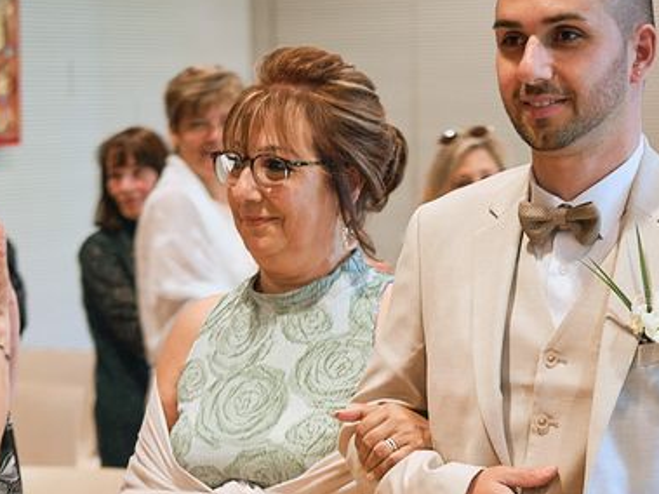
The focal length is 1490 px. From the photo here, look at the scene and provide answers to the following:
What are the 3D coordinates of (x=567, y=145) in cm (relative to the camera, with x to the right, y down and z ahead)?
(31, -13, 192)

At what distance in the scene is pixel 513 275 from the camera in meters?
2.02

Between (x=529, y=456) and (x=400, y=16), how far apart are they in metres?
3.09

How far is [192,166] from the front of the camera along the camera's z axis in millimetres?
4615

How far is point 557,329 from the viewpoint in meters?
1.95

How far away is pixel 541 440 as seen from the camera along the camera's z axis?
193cm

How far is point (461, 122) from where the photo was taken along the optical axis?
15.5 ft

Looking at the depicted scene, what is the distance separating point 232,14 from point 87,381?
147 cm

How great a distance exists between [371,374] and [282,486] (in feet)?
1.19

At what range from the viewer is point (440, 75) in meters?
4.77

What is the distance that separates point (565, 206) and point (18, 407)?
2.99 meters

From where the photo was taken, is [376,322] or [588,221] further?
[376,322]

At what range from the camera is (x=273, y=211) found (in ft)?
8.36

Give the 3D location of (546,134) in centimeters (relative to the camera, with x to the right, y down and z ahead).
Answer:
(28, -14, 191)

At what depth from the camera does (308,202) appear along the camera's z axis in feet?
8.36

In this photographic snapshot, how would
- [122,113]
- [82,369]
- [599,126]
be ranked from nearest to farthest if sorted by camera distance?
[599,126] < [82,369] < [122,113]

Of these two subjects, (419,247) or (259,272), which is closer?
(419,247)

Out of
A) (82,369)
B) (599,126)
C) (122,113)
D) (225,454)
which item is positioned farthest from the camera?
(122,113)

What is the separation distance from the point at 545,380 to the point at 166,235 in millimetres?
2737

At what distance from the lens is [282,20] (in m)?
5.13

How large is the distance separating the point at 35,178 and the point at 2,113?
0.33 m

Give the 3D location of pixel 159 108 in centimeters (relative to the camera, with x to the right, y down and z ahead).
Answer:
(-75, -61, 653)
